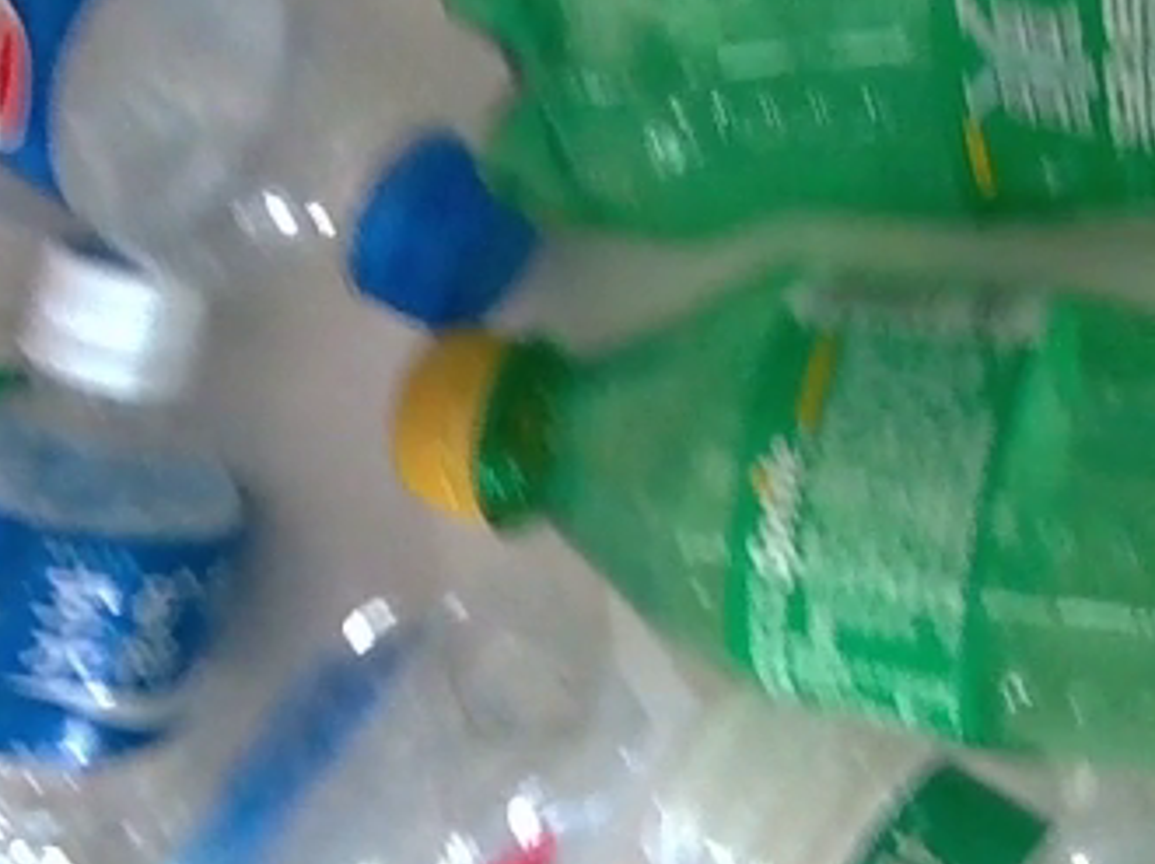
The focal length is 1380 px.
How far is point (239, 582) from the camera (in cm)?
28.6
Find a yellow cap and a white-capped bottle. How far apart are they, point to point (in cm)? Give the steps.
Yellow cap: pixel (446, 390), depth ≈ 20.5 cm
White-capped bottle: pixel (96, 36), depth ≈ 22.0 cm
Gap in the image plane ≈ 8.1 cm
Depth gap = 22.0 − 20.5 = 1.5 cm
Straight-line distance = √(gap in the image plane² + depth gap²) = √(8.1² + 1.5²) = 8.2 cm
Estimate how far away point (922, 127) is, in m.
0.159
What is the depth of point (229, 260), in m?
0.226
